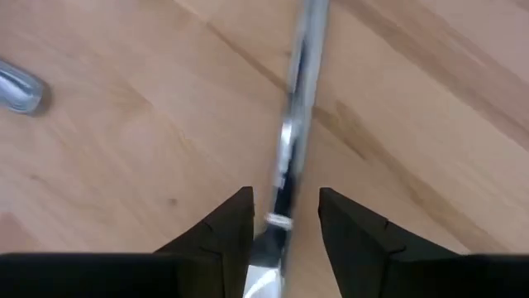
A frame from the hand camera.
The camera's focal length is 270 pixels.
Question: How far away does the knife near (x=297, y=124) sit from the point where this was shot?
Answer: I'd estimate 0.12 meters.

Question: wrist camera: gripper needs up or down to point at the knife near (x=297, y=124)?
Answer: In the picture, up.

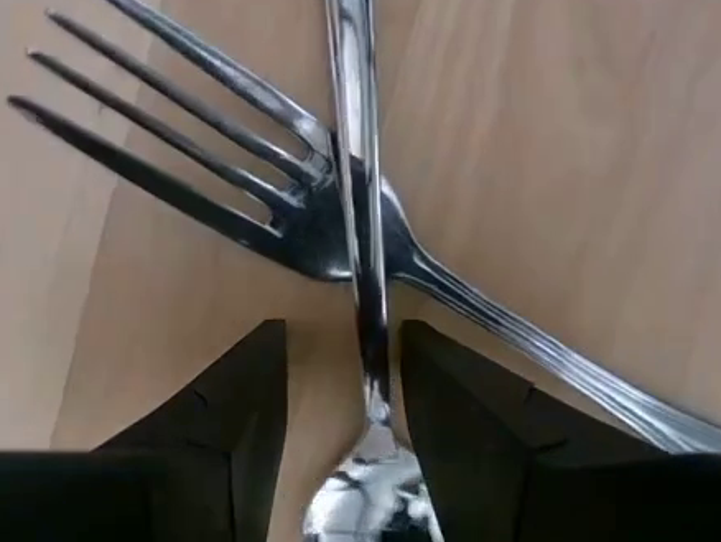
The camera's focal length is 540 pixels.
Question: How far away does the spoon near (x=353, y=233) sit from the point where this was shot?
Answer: I'd estimate 0.10 meters.

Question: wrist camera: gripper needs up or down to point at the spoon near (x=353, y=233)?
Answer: In the picture, up.

